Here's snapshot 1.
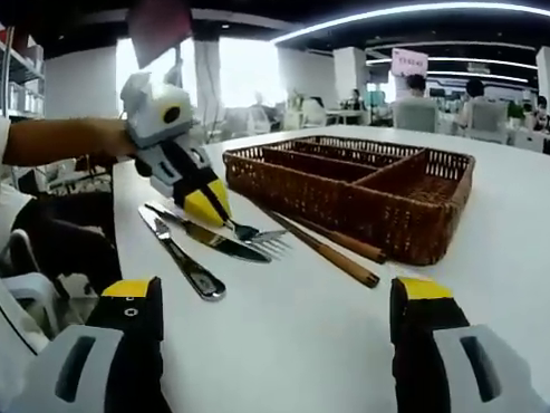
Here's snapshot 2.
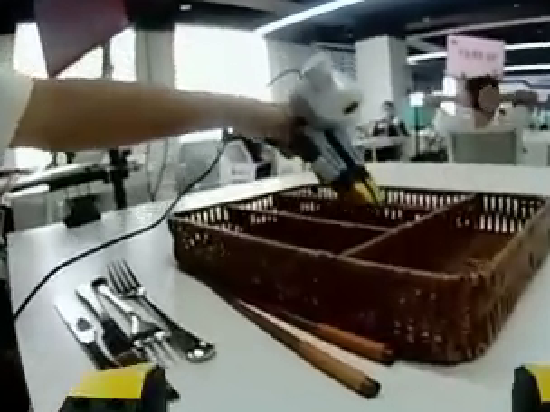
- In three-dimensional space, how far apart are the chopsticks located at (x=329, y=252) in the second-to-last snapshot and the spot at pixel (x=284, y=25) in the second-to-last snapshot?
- 5.22 metres
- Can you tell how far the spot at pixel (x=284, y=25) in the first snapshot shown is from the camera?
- 3.83 metres
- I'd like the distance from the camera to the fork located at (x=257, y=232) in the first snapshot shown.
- 0.24 metres
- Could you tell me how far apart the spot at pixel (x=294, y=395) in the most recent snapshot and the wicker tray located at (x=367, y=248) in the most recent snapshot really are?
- 0.12 metres
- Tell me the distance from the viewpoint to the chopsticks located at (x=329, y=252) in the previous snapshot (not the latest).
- 0.19 metres
